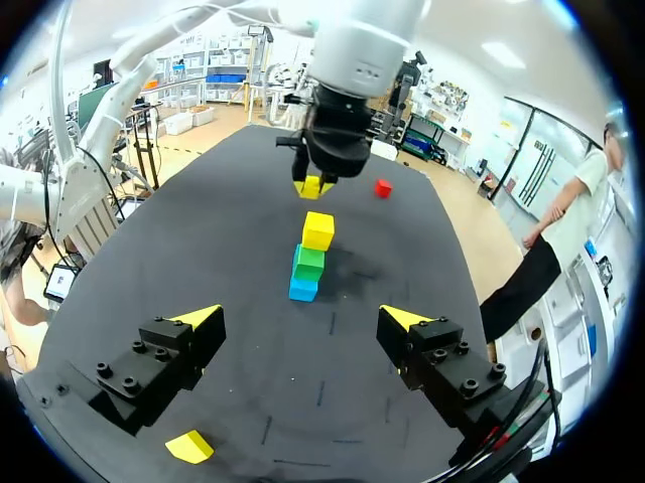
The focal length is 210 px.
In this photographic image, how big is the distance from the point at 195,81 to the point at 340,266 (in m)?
4.10

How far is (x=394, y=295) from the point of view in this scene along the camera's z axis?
0.29 meters

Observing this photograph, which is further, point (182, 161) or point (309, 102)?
point (182, 161)

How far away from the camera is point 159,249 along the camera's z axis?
0.27m

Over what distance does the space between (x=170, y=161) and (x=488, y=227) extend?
3.86 metres

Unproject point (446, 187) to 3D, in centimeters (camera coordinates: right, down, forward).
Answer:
(193.1, -65.5, 247.8)

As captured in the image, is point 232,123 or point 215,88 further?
point 215,88

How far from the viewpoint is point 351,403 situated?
0.17 meters

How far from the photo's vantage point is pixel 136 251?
0.25 metres

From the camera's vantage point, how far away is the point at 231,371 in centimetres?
18.0

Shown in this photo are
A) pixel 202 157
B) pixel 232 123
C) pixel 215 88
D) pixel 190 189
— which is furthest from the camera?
pixel 215 88

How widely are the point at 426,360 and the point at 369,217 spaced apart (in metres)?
0.37

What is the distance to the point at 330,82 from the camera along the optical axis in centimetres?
16.7

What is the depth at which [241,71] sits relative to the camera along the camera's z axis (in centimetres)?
307.4

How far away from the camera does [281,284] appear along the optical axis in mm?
271

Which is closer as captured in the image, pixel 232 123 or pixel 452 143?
pixel 232 123

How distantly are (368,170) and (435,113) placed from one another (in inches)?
147.54

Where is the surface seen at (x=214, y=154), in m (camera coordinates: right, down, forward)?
(-0.247, -0.209, 0.491)

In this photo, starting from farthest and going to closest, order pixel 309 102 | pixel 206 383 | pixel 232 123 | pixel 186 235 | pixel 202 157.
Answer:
pixel 232 123 > pixel 202 157 > pixel 186 235 > pixel 309 102 > pixel 206 383

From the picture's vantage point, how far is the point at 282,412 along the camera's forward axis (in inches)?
6.24

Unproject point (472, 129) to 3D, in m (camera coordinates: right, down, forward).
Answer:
(3.089, -1.993, 2.767)

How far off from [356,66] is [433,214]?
43.9cm

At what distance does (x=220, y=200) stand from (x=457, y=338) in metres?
0.39
